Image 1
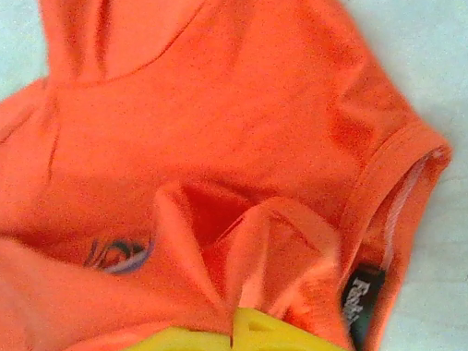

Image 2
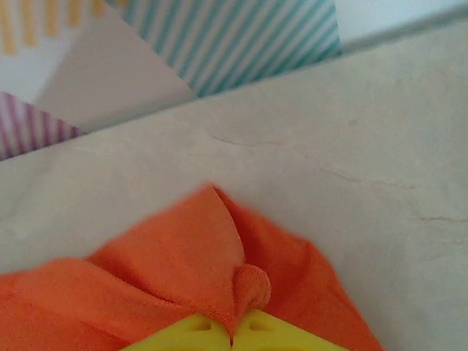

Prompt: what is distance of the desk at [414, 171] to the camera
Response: ~17.3cm

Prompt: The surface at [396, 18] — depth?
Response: ~18.6cm

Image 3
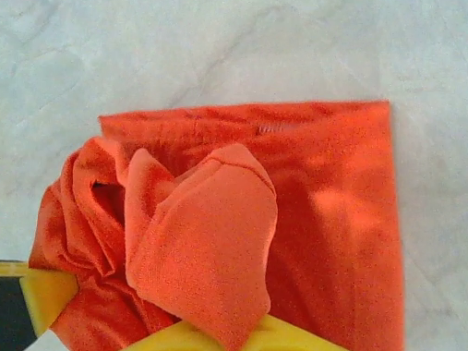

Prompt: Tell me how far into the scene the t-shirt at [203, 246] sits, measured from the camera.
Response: ~8.0cm

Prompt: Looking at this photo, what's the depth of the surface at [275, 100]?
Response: ~21.3cm

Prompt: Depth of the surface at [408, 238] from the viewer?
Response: ~18.4cm

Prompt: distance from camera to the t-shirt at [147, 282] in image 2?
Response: ~18.4cm

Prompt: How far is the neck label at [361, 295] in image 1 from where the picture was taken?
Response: ~16.1cm

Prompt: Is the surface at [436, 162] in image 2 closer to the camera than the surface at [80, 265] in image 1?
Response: yes

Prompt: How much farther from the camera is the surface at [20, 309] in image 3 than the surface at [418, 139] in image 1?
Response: 4.2cm

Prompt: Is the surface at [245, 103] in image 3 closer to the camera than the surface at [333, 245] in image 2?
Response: no

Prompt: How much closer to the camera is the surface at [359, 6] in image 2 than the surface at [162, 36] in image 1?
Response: 3.2cm

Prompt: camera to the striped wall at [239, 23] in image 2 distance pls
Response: ~17.4cm

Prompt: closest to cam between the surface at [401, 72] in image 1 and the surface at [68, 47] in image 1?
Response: the surface at [401, 72] in image 1

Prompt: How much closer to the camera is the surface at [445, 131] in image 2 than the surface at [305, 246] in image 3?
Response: 2.6cm

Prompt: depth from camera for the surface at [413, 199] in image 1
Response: ~15.1cm

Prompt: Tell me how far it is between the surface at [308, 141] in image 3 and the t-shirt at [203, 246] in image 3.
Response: ~13.0cm

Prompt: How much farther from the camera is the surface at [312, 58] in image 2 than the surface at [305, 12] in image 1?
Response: 3.9cm

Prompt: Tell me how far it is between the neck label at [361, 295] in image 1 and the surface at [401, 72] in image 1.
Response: ~9.8cm

